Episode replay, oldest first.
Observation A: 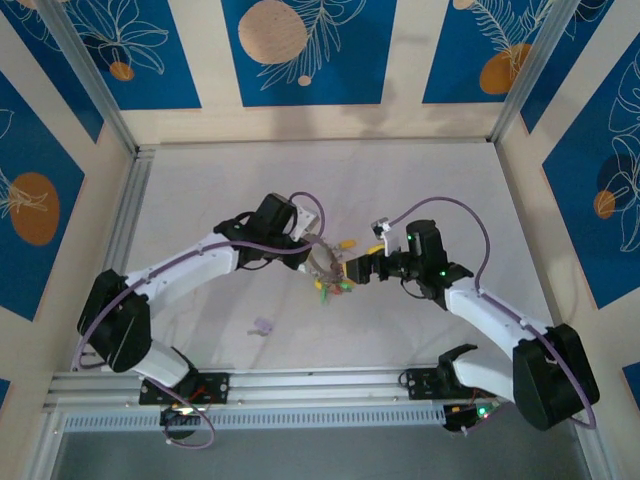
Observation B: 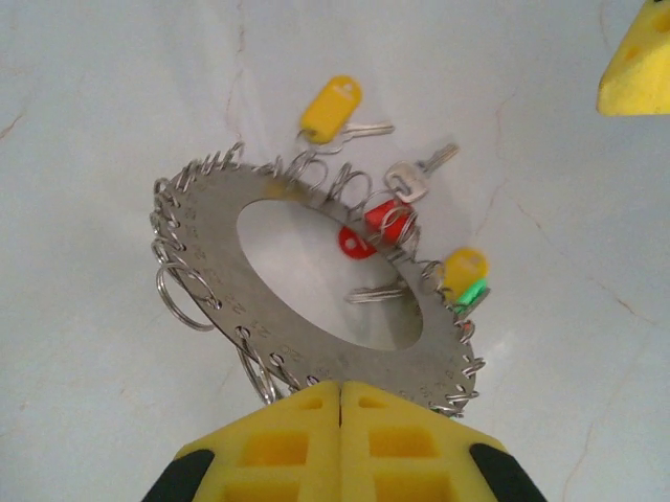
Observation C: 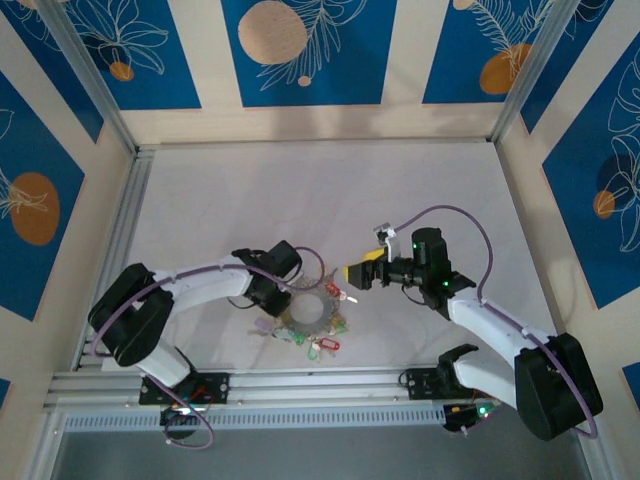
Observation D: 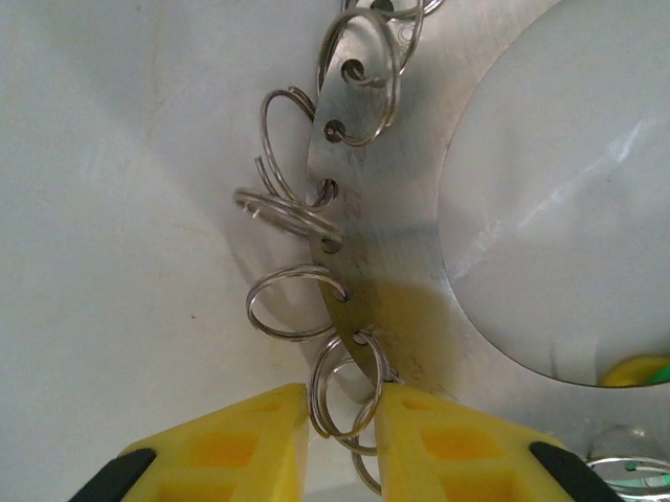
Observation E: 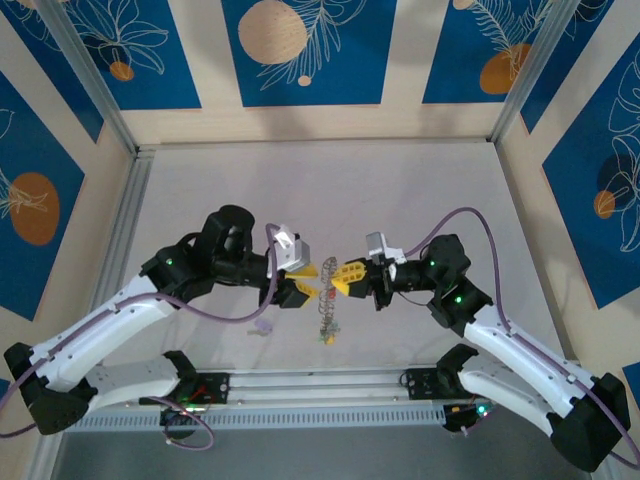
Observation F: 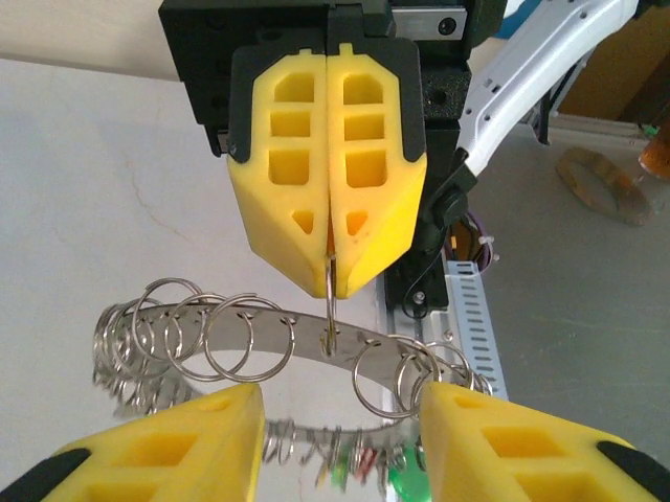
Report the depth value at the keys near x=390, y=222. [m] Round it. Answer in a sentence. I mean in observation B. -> It's about 0.24 m away.
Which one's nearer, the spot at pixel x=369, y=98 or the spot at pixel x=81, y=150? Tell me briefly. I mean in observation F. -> Going with the spot at pixel x=369, y=98.
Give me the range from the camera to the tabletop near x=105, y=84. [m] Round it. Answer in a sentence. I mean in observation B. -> It's about 0.22 m away.
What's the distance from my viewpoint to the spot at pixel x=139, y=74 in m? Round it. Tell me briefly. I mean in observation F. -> Estimated at 0.68 m.
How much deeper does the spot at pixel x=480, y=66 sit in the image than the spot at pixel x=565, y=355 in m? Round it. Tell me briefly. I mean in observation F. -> By about 0.20 m.
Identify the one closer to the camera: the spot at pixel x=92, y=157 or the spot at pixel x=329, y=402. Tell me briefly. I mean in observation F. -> The spot at pixel x=329, y=402.
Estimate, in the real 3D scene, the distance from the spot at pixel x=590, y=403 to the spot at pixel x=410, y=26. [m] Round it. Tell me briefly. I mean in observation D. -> Approximately 0.10 m.
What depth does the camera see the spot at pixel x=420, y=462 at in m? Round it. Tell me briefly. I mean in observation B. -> Approximately 0.06 m.
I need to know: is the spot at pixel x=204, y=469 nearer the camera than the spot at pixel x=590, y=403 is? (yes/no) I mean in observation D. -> yes
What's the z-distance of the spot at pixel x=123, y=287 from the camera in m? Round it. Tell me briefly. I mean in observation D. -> 0.10 m or so.
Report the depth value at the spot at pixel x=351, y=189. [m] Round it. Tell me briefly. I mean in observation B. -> Estimated at 0.24 m.
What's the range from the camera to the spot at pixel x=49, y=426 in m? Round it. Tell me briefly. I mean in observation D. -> 0.11 m or so.
